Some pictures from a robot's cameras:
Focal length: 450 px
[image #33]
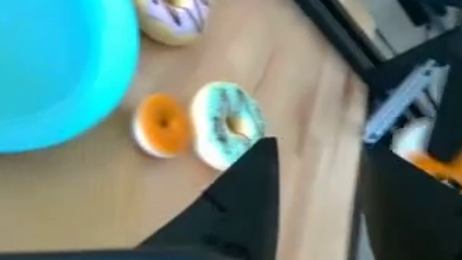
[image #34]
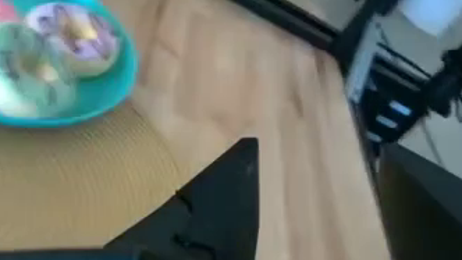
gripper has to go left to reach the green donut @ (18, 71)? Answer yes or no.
Yes.
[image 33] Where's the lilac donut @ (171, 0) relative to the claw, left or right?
Left.
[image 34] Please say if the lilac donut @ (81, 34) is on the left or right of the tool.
Left.
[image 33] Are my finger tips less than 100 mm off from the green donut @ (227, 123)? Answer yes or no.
No.
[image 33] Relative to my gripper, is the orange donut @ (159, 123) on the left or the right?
Left.
